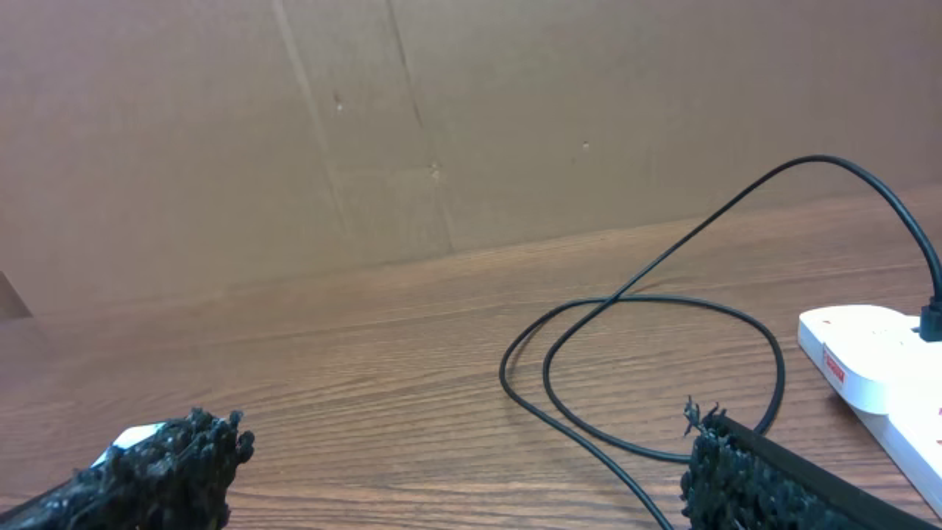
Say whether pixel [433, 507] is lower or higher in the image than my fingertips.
lower
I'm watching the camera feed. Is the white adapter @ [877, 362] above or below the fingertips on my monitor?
above
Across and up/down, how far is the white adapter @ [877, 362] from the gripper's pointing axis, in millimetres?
right by 228 mm / down by 88 mm
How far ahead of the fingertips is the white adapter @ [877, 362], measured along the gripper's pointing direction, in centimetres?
14.6 cm
